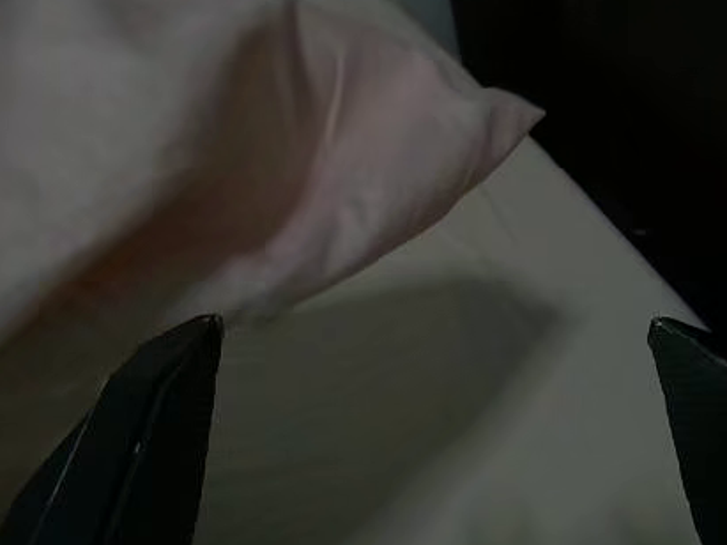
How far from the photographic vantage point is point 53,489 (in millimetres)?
75

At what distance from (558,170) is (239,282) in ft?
1.406

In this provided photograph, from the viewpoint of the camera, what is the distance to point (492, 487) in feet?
1.249

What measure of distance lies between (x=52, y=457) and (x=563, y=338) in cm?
39.6

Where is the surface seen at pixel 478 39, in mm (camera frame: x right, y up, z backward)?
(144, 293, -893)

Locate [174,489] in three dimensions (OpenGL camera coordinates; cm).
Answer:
(-2.3, -2.6, -8.7)

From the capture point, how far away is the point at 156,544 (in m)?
0.081

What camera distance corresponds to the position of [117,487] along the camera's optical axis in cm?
7.5

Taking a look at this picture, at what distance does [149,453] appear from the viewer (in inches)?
3.18

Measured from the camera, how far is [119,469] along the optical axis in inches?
2.99

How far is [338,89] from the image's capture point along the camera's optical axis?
221 mm

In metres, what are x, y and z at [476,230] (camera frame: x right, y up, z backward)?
(0.083, 0.031, -0.525)

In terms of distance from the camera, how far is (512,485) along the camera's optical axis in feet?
1.246

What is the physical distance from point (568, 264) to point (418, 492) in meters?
0.192

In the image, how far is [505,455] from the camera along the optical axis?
39.3 centimetres
